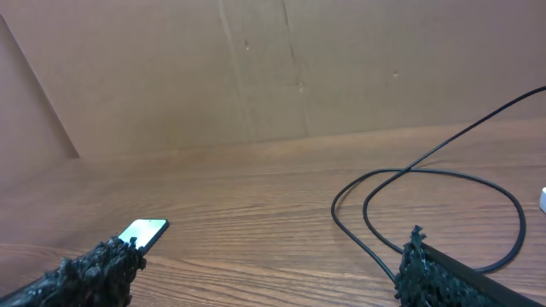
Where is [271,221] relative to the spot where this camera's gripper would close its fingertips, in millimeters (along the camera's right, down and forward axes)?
(2, 67, 312)

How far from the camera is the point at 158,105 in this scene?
748mm

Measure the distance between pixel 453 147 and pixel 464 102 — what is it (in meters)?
0.117

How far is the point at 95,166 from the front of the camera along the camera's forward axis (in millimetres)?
835

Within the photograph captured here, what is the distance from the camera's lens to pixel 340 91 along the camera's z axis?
585mm

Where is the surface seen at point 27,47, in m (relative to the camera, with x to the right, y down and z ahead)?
(-0.710, -0.307, 0.803)

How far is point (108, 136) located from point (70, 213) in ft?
1.102

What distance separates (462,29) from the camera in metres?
0.474

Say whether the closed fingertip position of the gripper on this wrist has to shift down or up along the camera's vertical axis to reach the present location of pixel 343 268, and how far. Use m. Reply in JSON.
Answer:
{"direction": "down", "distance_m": 0.093}

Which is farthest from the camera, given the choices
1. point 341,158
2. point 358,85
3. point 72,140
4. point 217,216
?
point 72,140

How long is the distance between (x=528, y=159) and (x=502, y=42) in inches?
8.28

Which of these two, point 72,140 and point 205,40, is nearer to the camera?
point 205,40

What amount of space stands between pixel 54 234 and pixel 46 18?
0.591 metres

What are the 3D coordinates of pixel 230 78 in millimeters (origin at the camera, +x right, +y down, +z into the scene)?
(-93, -174, 649)

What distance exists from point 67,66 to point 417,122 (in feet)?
3.047

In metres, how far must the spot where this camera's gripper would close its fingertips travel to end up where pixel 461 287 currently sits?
0.055

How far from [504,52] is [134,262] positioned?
2.037ft

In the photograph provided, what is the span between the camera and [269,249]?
35.6 centimetres

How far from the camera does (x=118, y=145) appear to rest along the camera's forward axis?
86.5 cm

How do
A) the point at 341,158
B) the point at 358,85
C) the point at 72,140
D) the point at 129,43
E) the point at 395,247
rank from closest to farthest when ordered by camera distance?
the point at 395,247 → the point at 341,158 → the point at 358,85 → the point at 129,43 → the point at 72,140

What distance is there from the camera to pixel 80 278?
0.224ft

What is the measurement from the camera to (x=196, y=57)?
0.652m

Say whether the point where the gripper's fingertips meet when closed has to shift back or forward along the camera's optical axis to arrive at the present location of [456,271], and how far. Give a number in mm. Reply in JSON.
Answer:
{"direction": "back", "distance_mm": 25}

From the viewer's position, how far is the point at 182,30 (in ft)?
2.078

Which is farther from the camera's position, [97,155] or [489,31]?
[97,155]

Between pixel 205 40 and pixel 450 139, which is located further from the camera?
pixel 205 40

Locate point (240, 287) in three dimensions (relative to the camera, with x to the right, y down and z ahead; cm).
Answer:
(-3.5, 15.4, 31.4)
